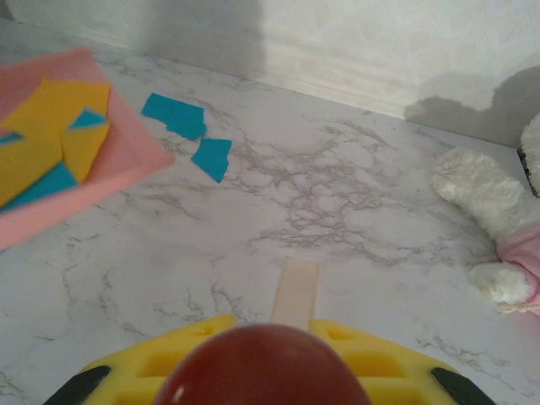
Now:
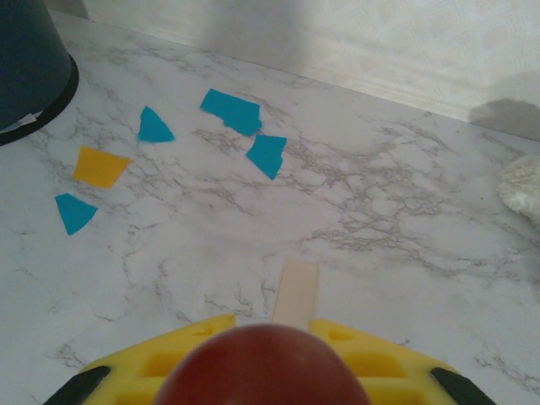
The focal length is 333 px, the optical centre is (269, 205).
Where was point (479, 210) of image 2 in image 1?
[416, 201]
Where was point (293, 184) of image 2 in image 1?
[240, 186]
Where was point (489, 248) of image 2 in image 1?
[427, 236]
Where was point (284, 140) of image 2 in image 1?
[230, 142]
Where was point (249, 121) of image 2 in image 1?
[193, 124]
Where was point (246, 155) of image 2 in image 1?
[192, 159]
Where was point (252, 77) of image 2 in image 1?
[195, 80]
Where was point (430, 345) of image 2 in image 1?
[377, 332]
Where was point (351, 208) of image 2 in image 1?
[298, 207]
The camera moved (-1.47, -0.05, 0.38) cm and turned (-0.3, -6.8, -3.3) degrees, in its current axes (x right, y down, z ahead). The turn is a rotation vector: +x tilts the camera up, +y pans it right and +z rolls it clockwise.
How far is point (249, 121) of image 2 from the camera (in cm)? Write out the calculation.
In image 1: (193, 124)
Lens distortion: small
Corrected for the turn = (193, 124) rotated by (0.3, 6.8, 3.3) degrees = (238, 121)
Shift in x = 238 − 249 = -11 px
Pixels from centre = 238 − 269 = -31 px
Depth = (focal length × move right − pixels from centre × move ahead) / shift = (333 × (-1.47) − (-31) × 0.38) / (-11) = (-489.51 − (-11.78)) / (-11) = -477.73 / (-11) = 43.4 cm
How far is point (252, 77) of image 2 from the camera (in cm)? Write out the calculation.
In image 1: (195, 80)
Lens distortion: small
Corrected for the turn = (195, 80) rotated by (0.3, 6.8, 3.3) degrees = (243, 77)
Shift in x = 243 − 252 = -9 px, too small to triangulate
Depth by eye ≈ 49.3 cm
